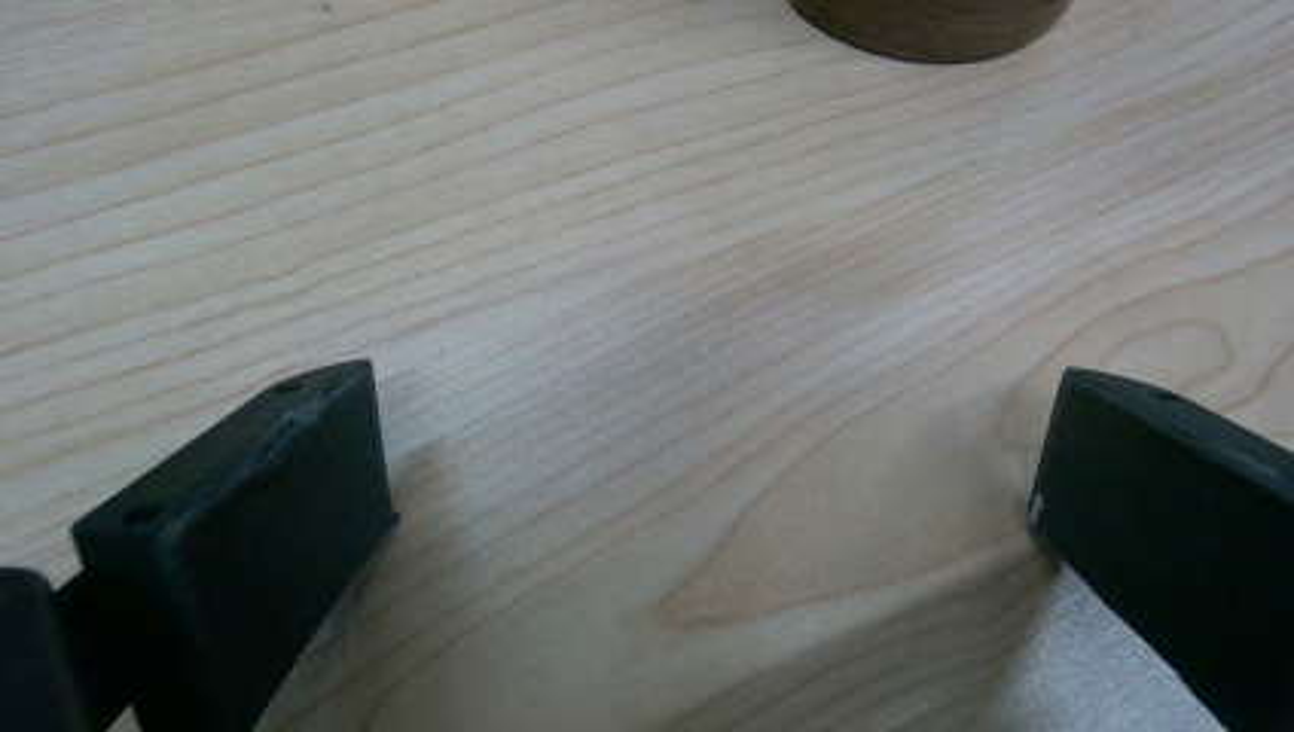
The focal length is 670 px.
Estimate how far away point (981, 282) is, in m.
0.111
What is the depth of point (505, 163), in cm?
12.1
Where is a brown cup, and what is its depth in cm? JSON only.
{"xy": [932, 32], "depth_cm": 12.7}
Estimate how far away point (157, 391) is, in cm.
10.2
